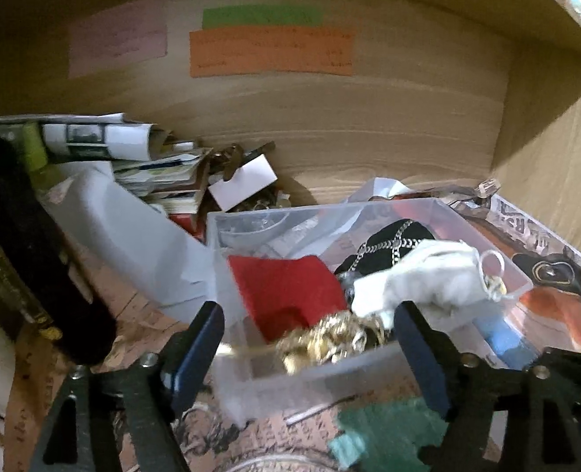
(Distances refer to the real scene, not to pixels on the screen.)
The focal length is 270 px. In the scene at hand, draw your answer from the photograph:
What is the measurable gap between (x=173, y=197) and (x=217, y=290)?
0.134 m

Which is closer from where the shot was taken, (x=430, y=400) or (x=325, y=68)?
(x=430, y=400)

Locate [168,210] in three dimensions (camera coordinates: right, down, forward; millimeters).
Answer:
(-124, -26, 254)

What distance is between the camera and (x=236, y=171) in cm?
28.7

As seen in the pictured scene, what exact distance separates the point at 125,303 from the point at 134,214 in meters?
0.080

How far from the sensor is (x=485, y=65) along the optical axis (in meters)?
0.300

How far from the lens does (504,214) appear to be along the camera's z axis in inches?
15.90

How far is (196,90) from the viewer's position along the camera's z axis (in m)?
0.287

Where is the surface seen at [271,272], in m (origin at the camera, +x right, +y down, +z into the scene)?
(-0.014, 0.026, 0.194)

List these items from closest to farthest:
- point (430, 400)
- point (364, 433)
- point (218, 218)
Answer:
1. point (430, 400)
2. point (364, 433)
3. point (218, 218)

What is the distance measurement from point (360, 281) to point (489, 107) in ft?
1.431

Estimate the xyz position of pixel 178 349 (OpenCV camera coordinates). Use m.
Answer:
(-0.038, 0.038, 0.080)

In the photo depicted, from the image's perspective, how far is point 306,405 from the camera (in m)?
0.164

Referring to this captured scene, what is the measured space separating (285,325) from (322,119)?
283mm

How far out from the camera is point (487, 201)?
439 mm

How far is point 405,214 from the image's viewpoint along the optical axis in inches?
11.56

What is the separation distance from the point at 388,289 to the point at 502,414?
160mm

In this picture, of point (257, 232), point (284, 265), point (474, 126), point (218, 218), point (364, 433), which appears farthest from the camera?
point (474, 126)

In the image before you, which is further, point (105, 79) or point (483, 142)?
point (483, 142)

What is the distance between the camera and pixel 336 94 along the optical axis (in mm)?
320

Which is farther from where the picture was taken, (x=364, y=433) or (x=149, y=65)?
(x=149, y=65)

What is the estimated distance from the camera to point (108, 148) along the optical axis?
0.188 metres

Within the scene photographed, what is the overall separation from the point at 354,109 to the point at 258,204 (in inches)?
7.28
